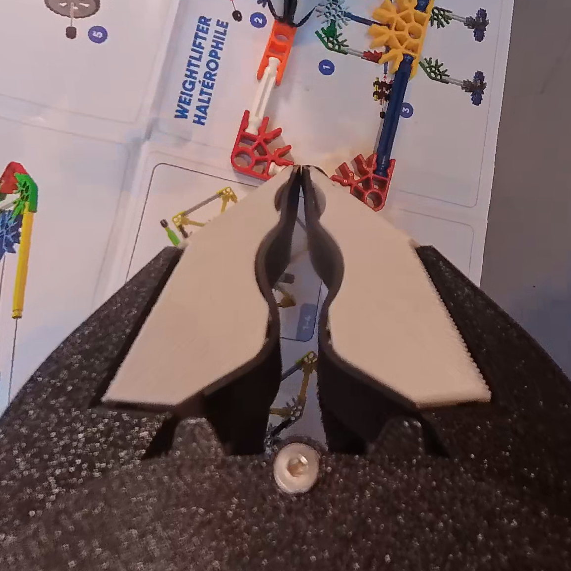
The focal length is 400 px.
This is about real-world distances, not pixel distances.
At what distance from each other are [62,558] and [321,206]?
0.301 ft

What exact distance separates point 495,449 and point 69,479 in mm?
60

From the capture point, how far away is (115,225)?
146 millimetres

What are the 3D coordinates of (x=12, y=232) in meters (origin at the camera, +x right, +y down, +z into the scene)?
(-0.093, -0.019, 0.141)

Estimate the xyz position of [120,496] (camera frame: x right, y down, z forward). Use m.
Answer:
(-0.020, 0.025, 0.056)

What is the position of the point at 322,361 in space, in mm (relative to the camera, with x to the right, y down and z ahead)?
(8, 14, 81)

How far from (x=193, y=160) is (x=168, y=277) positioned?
74mm

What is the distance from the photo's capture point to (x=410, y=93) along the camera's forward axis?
6.24 inches

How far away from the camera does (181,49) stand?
0.14 m

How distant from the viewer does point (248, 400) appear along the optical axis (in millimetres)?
75

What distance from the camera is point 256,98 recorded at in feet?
0.48

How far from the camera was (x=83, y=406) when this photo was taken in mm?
69

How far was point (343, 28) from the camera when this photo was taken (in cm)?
15.3

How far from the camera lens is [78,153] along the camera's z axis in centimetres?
14.2

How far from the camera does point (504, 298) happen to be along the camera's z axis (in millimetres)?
170
